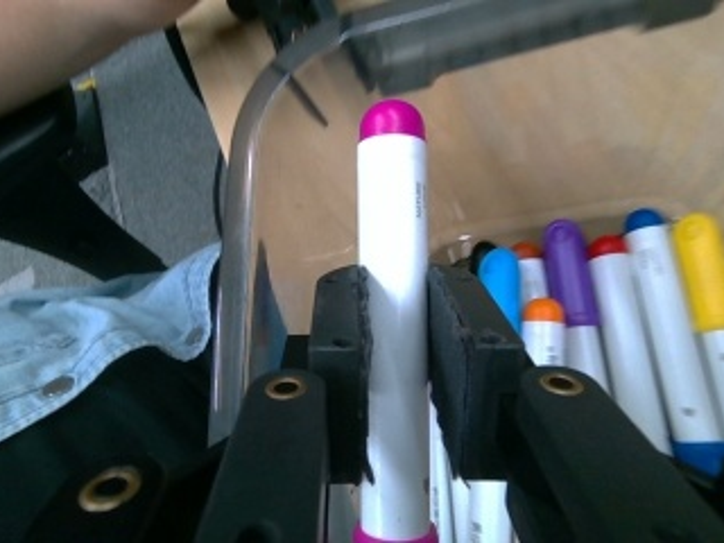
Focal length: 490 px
### Tell me the distance from the viewpoint to the spot at pixel (213, 50). I need it in millimetres. Answer in a sentence.
That's 336 millimetres.

### Looking at this photo, what's the depth of the spot at pixel (349, 141), in millimetres? Tell me briefly.
Estimated at 168 millimetres.

### Check whether the distance from the camera to the spot at pixel (145, 75) is below 500 millimetres. Answer yes or no.
no

### How far away from the viewer does the spot at pixel (39, 315) sit, in millimetres? Tell me briefly.
Maybe 315 millimetres.

### distance camera the spot at pixel (544, 127)
I need it in millimetres. Tell me briefly.
Estimated at 243 millimetres.

